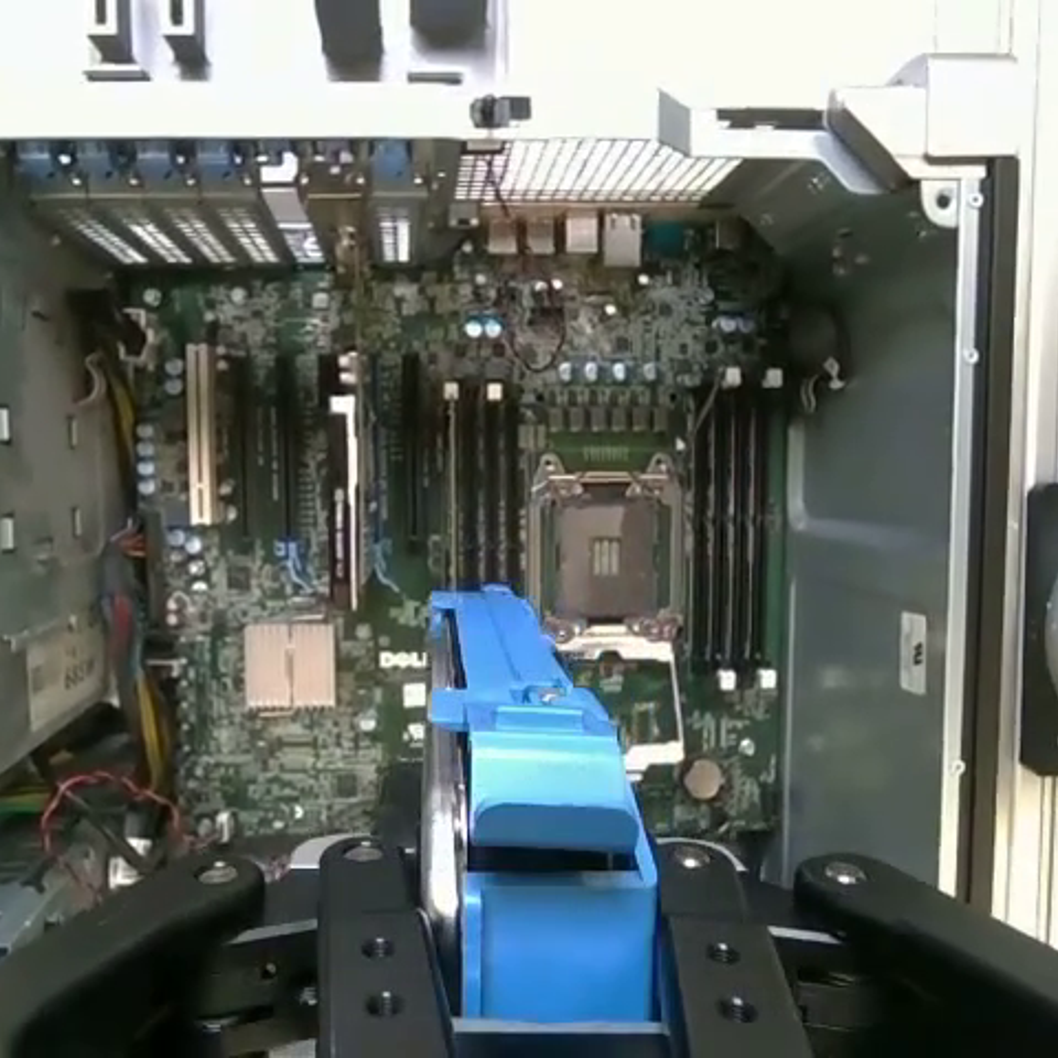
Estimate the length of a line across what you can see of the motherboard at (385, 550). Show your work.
True size ~ 31.2 cm
Opposite edges: (147, 565), (781, 526)
Apparent size = sqrt((781 - 147)**2 + (565 - 526)**2) = 635 px
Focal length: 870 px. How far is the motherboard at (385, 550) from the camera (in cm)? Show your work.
Depth = focal length * true size / apparent size = 870 * 31.2 / 635 = 42.7 cm
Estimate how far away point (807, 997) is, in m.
0.10
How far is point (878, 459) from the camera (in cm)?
34.8
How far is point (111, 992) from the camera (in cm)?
9.0
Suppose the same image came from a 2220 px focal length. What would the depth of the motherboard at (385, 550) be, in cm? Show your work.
Depth = focal length * true size / apparent size = 2220 * 31.2 / 635 = 109.1 cm
